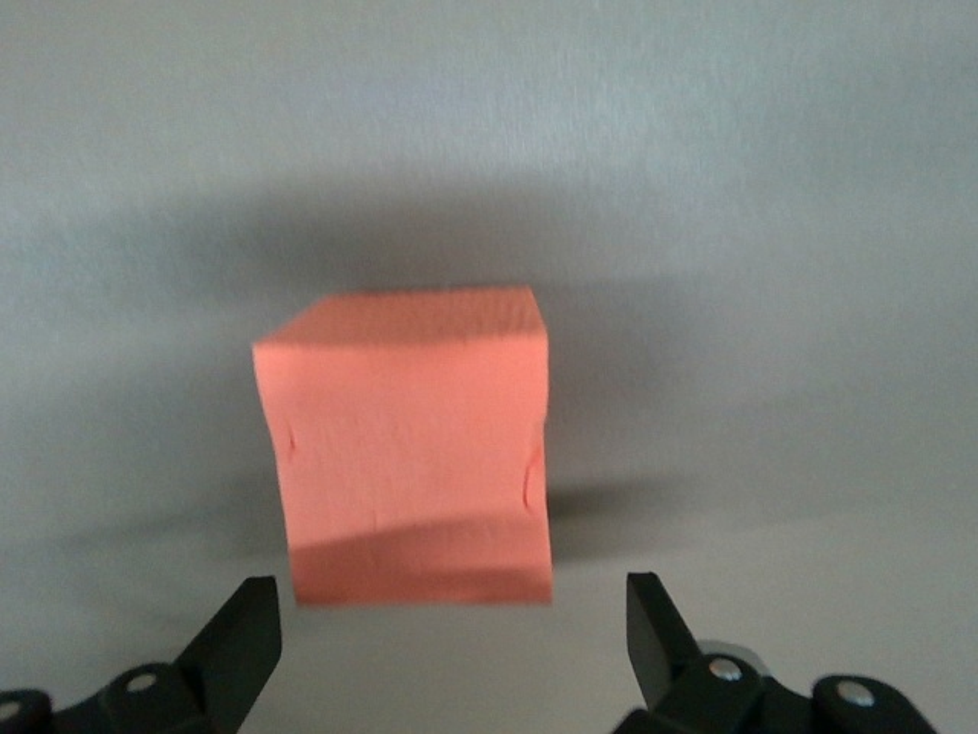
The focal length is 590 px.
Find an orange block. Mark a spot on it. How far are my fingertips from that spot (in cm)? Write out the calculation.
Where the fingertips would meet: pixel (453, 584), depth ≈ 16.4 cm
Orange block: pixel (405, 398), depth ≈ 12.5 cm
Forward = object depth - fingertip depth = 12.5 - 16.4 = -3.9 cm
Right of the fingertips ≈ -0.8 cm
Down from the fingertips ≈ -5.4 cm
Total distance = √(forward² + right² + down²) = √((-3.9)² + (-0.8)² + (-5.4)²) = 6.7 cm
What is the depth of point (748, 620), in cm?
20.1
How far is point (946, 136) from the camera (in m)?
0.156
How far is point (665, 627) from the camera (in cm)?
12.1
